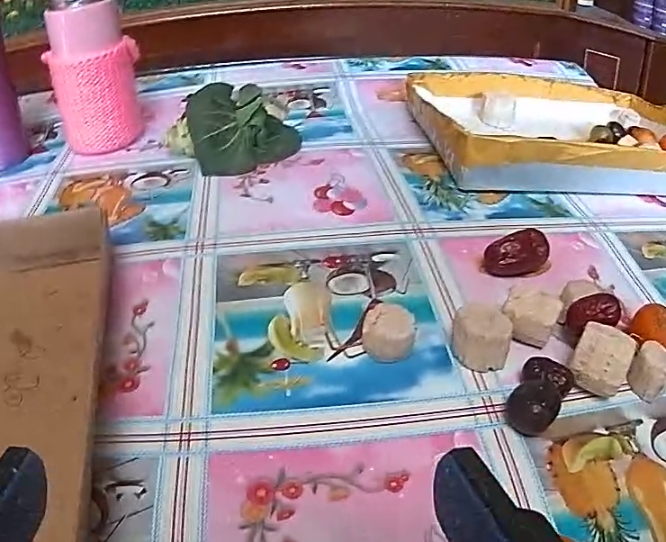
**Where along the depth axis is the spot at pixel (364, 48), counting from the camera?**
roughly 131.4 centimetres

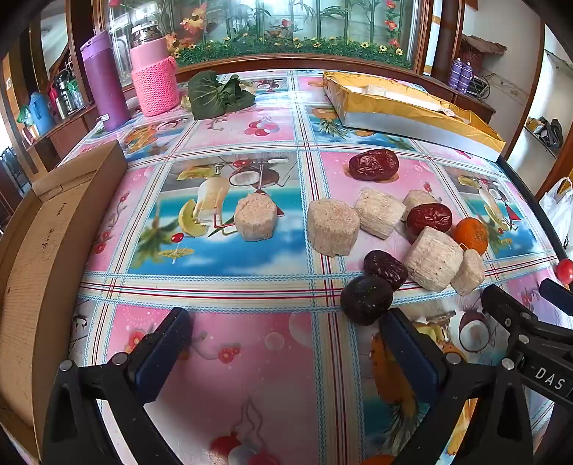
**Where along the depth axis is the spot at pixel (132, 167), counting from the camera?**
roughly 20.8 centimetres

